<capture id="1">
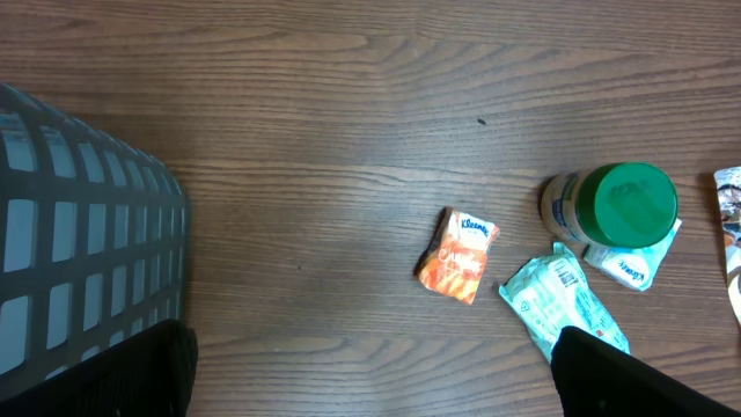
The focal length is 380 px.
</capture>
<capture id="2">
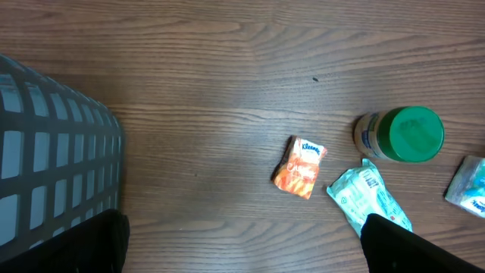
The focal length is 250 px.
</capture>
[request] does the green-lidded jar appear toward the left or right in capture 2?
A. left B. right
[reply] B
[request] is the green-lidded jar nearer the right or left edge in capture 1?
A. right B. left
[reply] A
